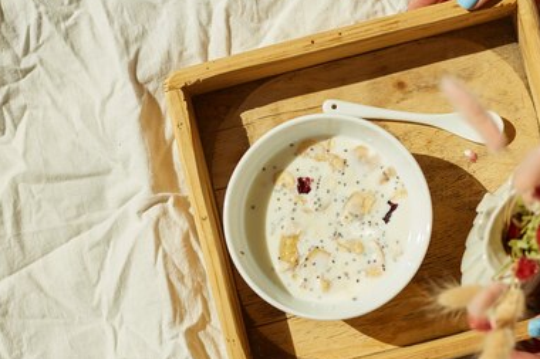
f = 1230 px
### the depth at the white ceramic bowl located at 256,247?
Around 80.7 centimeters

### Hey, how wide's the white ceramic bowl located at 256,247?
Around 13.3 centimeters

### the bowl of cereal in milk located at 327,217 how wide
Around 13.6 centimeters

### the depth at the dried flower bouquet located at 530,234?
Around 70.9 centimeters

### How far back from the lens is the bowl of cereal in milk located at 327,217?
Around 80.8 centimeters

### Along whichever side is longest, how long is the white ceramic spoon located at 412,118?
Around 12.2 centimeters

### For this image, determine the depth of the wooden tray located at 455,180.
Around 83.2 centimeters

